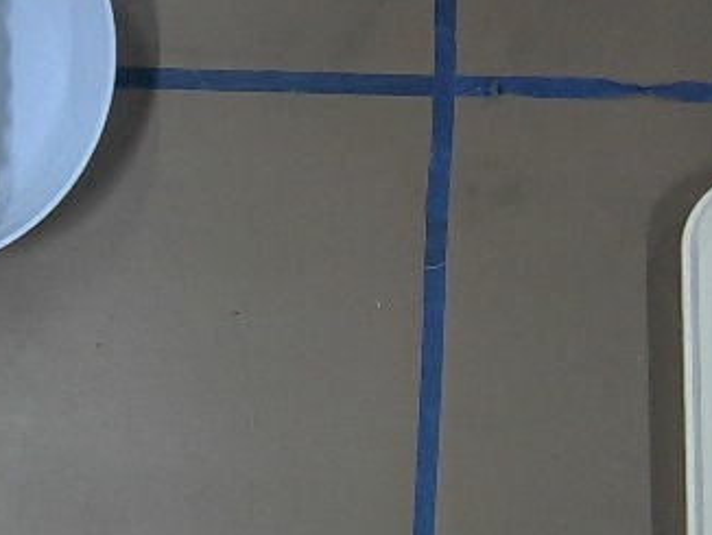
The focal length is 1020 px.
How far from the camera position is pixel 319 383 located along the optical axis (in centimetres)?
47.5

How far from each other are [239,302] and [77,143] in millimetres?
104

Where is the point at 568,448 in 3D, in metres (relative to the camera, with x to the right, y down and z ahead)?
(0.099, 0.084, 0.471)

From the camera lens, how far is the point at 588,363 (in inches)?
18.59

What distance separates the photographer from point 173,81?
1.582ft

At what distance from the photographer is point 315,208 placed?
1.568ft

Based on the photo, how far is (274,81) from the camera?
48.1 centimetres

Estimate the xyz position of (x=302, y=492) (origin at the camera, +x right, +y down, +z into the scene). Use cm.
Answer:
(-2.5, 10.6, 47.3)

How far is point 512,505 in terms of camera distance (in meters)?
0.470

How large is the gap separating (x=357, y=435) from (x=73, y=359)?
0.458 feet

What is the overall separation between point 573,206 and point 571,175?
14 mm

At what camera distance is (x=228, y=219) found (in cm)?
47.9

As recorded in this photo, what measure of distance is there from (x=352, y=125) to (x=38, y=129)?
5.81 inches

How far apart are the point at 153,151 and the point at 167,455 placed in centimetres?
14.4

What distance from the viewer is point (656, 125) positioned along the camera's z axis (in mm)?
475

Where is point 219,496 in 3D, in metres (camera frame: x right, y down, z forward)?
(-0.065, 0.108, 0.474)

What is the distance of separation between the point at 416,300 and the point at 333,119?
93mm

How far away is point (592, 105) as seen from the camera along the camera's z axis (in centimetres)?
47.6
